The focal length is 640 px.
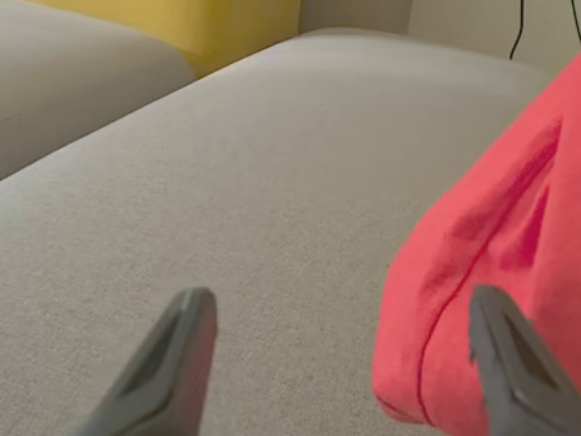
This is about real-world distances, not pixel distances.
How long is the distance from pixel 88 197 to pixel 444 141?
0.380m

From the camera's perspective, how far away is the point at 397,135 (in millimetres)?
702

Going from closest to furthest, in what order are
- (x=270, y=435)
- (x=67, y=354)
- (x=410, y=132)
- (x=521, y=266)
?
(x=521, y=266)
(x=270, y=435)
(x=67, y=354)
(x=410, y=132)

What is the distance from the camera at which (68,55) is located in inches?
35.45

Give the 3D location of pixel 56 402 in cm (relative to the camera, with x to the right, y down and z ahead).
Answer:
(-13.0, 10.4, 37.0)

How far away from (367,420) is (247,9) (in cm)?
90.7

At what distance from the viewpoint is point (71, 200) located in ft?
1.748

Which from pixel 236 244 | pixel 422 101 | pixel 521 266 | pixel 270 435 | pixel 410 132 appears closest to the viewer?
pixel 521 266

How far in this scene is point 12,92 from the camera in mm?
791

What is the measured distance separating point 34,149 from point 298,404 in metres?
0.552

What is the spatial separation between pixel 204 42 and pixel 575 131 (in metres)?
1.015

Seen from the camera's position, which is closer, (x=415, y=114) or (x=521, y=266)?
(x=521, y=266)

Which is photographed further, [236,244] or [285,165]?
[285,165]

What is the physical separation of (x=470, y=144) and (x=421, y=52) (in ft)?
1.264

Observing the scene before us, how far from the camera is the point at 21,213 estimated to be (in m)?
0.519

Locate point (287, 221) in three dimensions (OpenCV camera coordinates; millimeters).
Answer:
(-2, 3, 524)

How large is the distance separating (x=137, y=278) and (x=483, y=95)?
0.604 m

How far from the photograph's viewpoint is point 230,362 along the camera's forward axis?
389mm

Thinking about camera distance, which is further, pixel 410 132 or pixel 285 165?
pixel 410 132

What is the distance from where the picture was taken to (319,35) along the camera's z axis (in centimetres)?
114.7

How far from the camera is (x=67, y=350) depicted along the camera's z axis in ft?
1.300

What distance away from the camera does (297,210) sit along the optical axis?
0.540 m

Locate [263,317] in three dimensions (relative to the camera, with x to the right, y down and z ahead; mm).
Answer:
(-18, 65, 421)
